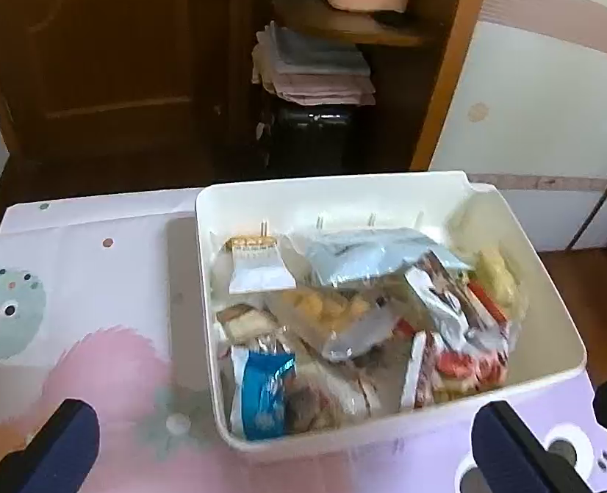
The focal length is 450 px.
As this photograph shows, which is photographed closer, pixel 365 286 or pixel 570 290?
pixel 365 286

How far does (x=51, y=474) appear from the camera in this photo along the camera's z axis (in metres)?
0.077

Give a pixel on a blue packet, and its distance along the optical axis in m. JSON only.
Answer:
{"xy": [261, 389], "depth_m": 0.315}

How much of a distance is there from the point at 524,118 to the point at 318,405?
3.056 ft

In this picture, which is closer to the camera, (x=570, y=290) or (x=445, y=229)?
(x=445, y=229)

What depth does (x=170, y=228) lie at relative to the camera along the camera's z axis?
48.7 centimetres

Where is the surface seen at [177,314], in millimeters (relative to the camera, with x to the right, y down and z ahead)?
(-121, 64, 419)

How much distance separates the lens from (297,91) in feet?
3.538

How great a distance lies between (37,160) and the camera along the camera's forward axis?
4.884 feet

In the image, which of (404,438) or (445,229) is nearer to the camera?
(404,438)

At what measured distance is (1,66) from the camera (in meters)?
1.178

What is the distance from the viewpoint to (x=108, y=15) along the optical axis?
3.840 feet

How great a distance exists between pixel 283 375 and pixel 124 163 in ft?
4.607

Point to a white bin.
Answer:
[540,373]

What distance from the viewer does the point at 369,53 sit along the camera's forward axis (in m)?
1.132

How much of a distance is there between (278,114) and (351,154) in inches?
9.76

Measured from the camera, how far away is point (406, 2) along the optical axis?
0.859m

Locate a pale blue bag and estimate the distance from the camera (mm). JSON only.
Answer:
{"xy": [372, 249], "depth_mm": 386}

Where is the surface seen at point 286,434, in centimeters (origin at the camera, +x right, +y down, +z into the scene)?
(-1.2, 14.1, 32.1)

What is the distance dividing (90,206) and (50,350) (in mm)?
193
